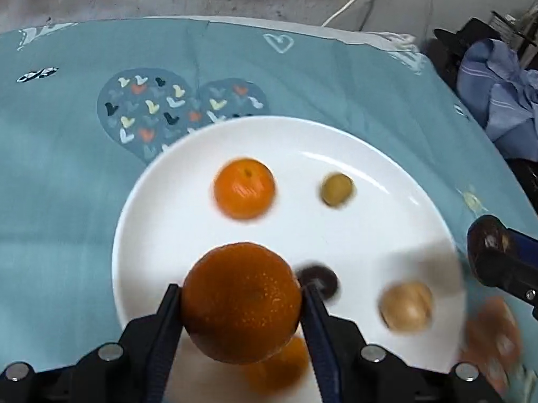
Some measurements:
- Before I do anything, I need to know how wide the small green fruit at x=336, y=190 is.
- I'd estimate 2.9 cm.
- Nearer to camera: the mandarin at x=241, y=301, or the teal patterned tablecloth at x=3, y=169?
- That would be the mandarin.
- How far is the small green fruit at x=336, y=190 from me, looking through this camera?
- 25.0 cm or so.
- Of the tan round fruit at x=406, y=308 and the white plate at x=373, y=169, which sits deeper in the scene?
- The white plate lies farther out.
